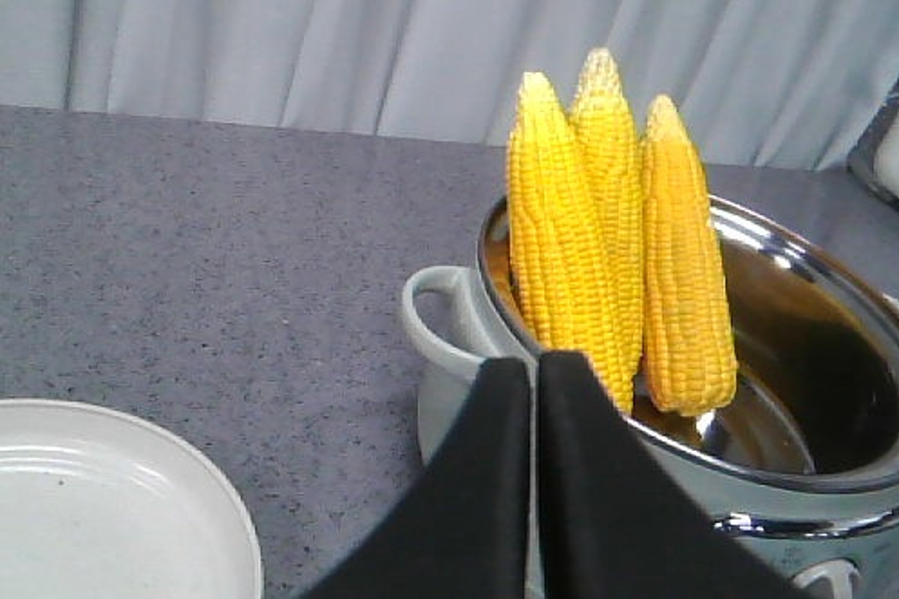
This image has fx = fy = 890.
Does hugging the right side of the frame give more or less clearance from the corn cob than hugging the left side?
Answer:
less
Panning which way, right or left, would be sensible if you want the white plate near x=118, y=552 centred in the shot?
Answer:
left
When the gripper slides sideways to push the corn cob, which side of the gripper trails, right or left, from the camera's view?
Answer:
left
To blur out the white plate near x=118, y=552 for privacy, which half of the image should I blur, right or left?
Answer:
left
